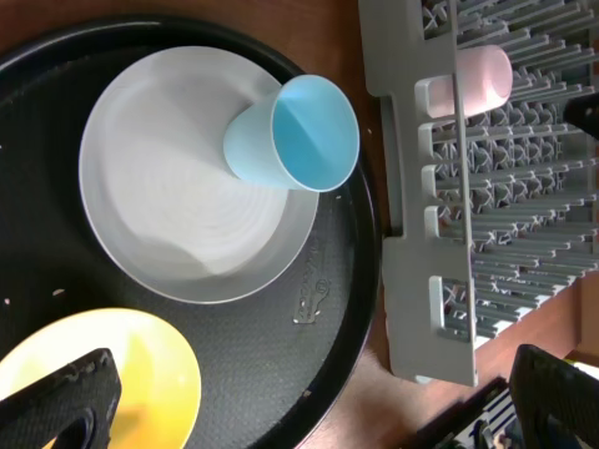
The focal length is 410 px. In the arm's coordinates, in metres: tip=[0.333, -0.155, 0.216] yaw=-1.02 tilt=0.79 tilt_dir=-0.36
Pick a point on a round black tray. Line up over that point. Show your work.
Round black tray: pixel (8, 243)
Spot straight below the gripper: (107, 271)
Offset right in the image ≈ -0.055 m
Offset up in the image ≈ 0.020 m
Image right, in the arm's axes = (cos(yaw), sin(yaw)) = (cos(-1.02), sin(-1.02)) = (0.523, -0.852)
Image up, in the arm's axes = (-sin(yaw), cos(yaw)) = (0.852, 0.523)
Move = offset right × image right + offset up × image up = -0.055 × (0.523, -0.852) + 0.020 × (0.852, 0.523) = (-0.012, 0.057) m
New position = tip + move = (0.333, -0.155) + (-0.012, 0.057) = (0.321, -0.098) m
Distance to move = √((-0.012)² + 0.057²) = 0.058 m
Lined up already (within 0.02 m)? 0.058 ≥ 0.02, so no
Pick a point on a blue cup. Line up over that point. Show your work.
Blue cup: pixel (290, 141)
Spot straight below the gripper: (107, 271)
Offset right in the image ≈ 0.131 m
Offset up in the image ≈ 0.101 m
Image right, in the arm's axes = (cos(yaw), sin(yaw)) = (cos(-1.02), sin(-1.02)) = (0.523, -0.852)
Image up, in the arm's axes = (-sin(yaw), cos(yaw)) = (0.852, 0.523)
Move = offset right × image right + offset up × image up = 0.131 × (0.523, -0.852) + 0.101 × (0.852, 0.523) = (0.155, -0.059) m
New position = tip + move = (0.333, -0.155) + (0.155, -0.059) = (0.488, -0.214) m
Distance to move = √(0.155² + (-0.059)²) = 0.166 m
Lined up already (within 0.02 m)? 0.166 ≥ 0.02, so no
